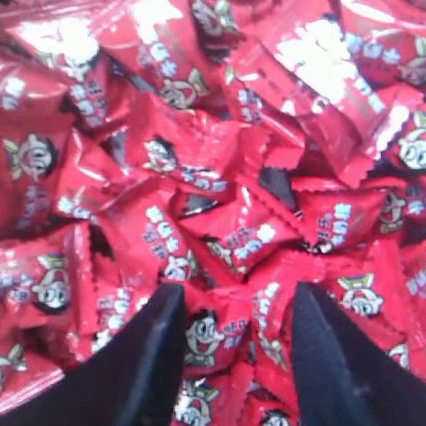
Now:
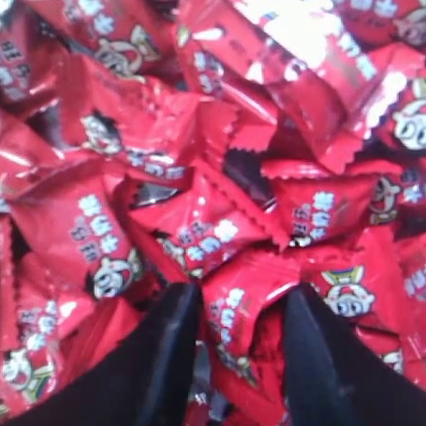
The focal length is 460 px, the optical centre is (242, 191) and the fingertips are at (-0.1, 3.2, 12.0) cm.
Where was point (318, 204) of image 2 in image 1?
[338, 214]
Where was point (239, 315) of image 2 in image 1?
[274, 304]
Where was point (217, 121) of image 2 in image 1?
[254, 143]
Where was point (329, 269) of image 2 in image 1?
[344, 275]
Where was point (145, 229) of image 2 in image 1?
[195, 235]
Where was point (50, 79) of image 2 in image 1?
[122, 110]
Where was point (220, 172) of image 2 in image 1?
[258, 185]
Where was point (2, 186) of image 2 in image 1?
[81, 197]
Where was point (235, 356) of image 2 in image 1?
[270, 340]
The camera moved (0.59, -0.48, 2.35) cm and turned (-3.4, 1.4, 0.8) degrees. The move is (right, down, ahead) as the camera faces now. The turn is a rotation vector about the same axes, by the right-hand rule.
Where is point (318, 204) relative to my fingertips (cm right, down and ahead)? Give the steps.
In image 1: (338, 214)
Lens distortion: small
Corrected for the turn = (338, 214) rotated by (3.4, -1.4, -0.8) degrees = (326, 185)
Disparity in y = 185 - 204 = -19 px
Pixels from centre = 185 - 191 = -6 px
Depth = (focal length × move down - pixels from centre × move ahead) / disparity = (460 × (-0.48) - (-6) × 2.35) / (-19) = (-220.8 - (-14.1)) / (-19) = -206.7 / (-19) = 10.9 cm
Right of the camera = (x - centre x) × depth / focal length = (318 - 242) × 10.9 / 460 = 1.8 cm
Down from the camera = (y - centre y) × depth / focal length = (204 - 191) × 10.9 / 460 = 0.3 cm
Offset = (right, down, depth) - fingertips = (1.8, 0.3, 10.9) - (-0.1, 3.2, 12.0) = (1.9, -2.9, -1.1) cm
Between the fingers? no
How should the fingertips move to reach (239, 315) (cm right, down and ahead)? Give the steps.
In image 1: (274, 304)
Lens distortion: small
Corrected for the turn = (274, 304) rotated by (3.4, -1.4, -0.8) degrees = (264, 275)
Disparity in y = 275 - 315 = -40 px
Pixels from centre = 275 - 191 = 84 px
Depth = (focal length × move down - pixels from centre × move ahead) / disparity = (460 × (-0.48) - 84 × 2.35) / (-40) = (-220.8 - 197.4) / (-40) = -418.2 / (-40) = 10.5 cm
Right of the camera = (x - centre x) × depth / focal length = (239 - 242) × 10.5 / 460 = -0.1 cm
Down from the camera = (y - centre y) × depth / focal length = (315 - 191) × 10.5 / 460 = 2.8 cm
Offset = (right, down, depth) - fingertips = (-0.1, 2.8, 10.5) - (-0.1, 3.2, 12.0) = (0.0, -0.4, -1.5) cm
Between the fingers? yes
